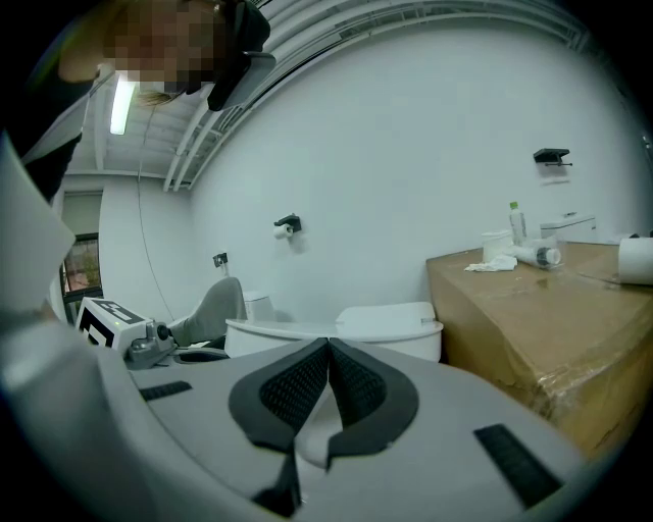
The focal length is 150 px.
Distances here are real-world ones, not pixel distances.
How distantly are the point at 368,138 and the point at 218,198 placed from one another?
1.779m

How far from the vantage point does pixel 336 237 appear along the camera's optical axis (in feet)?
3.090

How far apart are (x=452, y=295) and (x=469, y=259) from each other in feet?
1.060

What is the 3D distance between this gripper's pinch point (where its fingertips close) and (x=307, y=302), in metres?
1.044

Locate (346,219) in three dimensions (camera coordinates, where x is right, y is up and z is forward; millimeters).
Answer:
(109, 247, 898)

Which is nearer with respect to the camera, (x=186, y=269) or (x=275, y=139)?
(x=275, y=139)

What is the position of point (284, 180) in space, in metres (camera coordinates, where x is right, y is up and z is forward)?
(-0.338, 0.614, 1.077)

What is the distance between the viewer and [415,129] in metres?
0.636

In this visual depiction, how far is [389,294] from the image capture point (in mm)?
832

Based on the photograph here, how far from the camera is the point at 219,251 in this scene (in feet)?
5.428

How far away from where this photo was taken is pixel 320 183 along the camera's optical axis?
3.098ft

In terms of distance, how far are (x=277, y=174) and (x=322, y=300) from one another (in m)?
1.037

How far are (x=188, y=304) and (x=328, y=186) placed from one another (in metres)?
2.603

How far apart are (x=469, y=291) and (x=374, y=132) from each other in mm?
981

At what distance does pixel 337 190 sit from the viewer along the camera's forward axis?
2.953ft

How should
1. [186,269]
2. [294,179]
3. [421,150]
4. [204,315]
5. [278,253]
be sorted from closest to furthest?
[204,315]
[421,150]
[294,179]
[278,253]
[186,269]

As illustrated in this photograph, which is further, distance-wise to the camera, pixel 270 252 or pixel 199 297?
pixel 199 297

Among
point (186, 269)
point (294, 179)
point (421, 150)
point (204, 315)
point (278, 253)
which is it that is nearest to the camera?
point (204, 315)

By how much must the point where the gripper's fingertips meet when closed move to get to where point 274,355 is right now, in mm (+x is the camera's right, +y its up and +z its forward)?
(-25, -3, -27)

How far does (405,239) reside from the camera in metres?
0.760

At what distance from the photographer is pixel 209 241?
1.781 m

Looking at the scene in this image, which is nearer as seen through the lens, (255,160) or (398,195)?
(398,195)

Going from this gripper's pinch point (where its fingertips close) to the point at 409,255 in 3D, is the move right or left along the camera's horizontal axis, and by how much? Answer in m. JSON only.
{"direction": "right", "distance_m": 0.439}

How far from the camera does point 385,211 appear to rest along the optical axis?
79.1cm

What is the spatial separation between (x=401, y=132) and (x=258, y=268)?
4.849 ft

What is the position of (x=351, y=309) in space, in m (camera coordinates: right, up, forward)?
(0.113, -0.237, 0.724)

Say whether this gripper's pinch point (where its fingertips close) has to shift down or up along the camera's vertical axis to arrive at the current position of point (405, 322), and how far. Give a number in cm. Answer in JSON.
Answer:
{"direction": "down", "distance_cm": 16.2}
